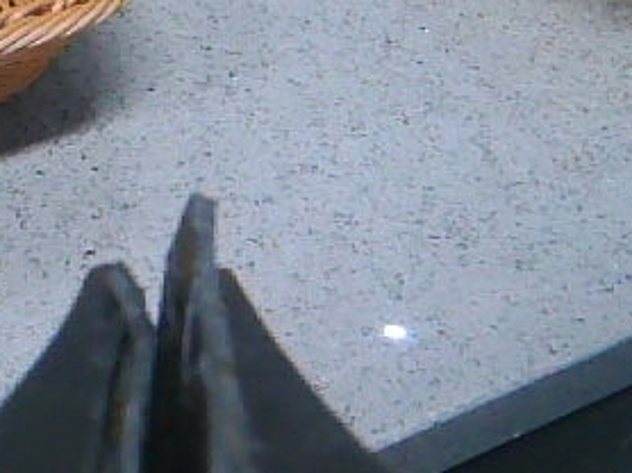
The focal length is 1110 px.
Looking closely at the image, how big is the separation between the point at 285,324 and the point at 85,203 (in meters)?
0.081

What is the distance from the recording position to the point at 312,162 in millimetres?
405

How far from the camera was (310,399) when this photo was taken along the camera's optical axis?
0.093 meters

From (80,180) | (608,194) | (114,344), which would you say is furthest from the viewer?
(608,194)

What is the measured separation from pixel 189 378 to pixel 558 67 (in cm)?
37.9

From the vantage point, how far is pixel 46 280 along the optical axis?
35.9cm

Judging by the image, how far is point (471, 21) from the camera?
0.467m

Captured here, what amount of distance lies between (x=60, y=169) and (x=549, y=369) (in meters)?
0.174

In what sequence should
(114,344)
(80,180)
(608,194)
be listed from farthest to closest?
(608,194), (80,180), (114,344)

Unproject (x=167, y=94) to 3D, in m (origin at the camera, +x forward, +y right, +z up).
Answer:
(0.420, -0.056, 0.054)

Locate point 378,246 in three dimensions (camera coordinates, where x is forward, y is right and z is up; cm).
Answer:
(38.5, 2.1, -0.3)

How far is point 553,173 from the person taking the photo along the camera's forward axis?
416 millimetres

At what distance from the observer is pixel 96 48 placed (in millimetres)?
431

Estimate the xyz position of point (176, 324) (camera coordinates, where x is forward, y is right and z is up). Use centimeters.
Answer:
(11.1, -1.4, -0.9)

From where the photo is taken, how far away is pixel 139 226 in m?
0.377

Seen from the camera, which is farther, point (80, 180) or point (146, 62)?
point (146, 62)

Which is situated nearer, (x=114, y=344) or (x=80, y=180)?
(x=114, y=344)

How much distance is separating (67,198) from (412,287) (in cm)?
12.0

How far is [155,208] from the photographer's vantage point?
0.383 m

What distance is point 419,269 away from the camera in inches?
14.97

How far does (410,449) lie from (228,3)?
0.665 feet

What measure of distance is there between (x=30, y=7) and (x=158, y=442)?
10.49 inches

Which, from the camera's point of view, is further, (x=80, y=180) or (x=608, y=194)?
(x=608, y=194)
